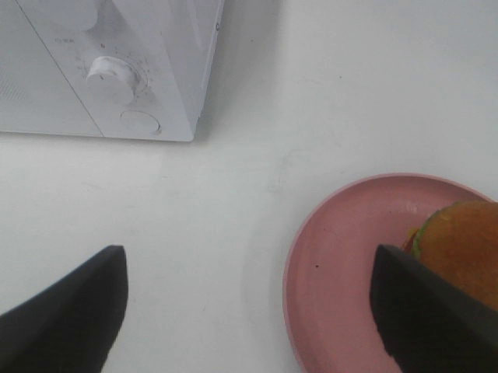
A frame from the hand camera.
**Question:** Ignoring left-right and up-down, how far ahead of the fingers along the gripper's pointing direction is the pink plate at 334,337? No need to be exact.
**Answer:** 13 centimetres.

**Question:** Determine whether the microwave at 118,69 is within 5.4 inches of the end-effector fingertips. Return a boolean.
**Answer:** False

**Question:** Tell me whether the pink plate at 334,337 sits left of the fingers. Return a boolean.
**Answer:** False

